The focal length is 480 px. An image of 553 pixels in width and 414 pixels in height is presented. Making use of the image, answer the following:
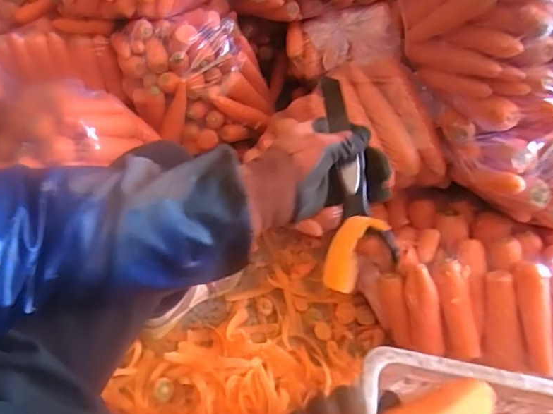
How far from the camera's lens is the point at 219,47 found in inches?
38.74

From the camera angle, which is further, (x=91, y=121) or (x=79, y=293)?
(x=91, y=121)

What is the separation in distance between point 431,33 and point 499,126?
171mm

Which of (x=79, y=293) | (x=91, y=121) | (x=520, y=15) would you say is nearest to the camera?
(x=79, y=293)

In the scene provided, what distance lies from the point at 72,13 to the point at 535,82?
89.1cm

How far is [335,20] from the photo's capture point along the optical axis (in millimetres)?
1048

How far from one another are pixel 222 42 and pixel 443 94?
457 mm

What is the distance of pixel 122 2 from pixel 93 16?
0.10m

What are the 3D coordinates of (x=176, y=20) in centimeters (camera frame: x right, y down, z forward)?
(-21.7, -40.8, 97.7)

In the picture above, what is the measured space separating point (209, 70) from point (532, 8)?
0.57 metres

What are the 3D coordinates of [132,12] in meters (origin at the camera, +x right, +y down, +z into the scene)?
(-0.308, -0.419, 0.945)

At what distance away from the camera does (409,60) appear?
2.605 feet

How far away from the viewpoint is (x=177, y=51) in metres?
0.92

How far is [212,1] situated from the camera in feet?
3.32

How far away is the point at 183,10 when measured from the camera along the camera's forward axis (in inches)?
38.24

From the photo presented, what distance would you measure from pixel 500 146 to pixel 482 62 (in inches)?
5.75

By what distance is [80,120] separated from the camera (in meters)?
0.81

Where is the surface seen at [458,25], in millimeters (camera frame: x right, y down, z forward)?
(259, -269, 718)

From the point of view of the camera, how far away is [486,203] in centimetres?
84.5

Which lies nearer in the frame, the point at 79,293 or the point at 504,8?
the point at 79,293

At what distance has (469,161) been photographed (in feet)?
2.71

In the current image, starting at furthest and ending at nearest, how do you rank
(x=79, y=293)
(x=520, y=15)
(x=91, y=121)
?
1. (x=91, y=121)
2. (x=520, y=15)
3. (x=79, y=293)
